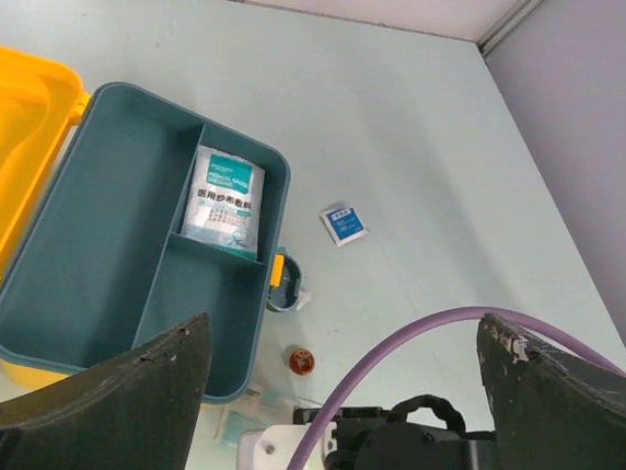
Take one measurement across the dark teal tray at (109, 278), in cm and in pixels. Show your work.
Physical span ≈ 15.5 cm
Opposite edges: (36, 216), (271, 265)
Span in pixels = √((271 - 36)² + (265 - 216)²) = 240 px
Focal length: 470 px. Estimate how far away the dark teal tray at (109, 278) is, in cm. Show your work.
Depth = focal length · physical span / span in pixels = 470 · 15.5 / 240 = 30.4 cm
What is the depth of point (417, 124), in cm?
74.1
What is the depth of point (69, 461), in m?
0.073
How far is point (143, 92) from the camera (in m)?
0.358
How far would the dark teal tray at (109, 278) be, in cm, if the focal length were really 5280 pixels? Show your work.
Depth = focal length · physical span / span in pixels = 5280 · 15.5 / 240 = 341.0 cm
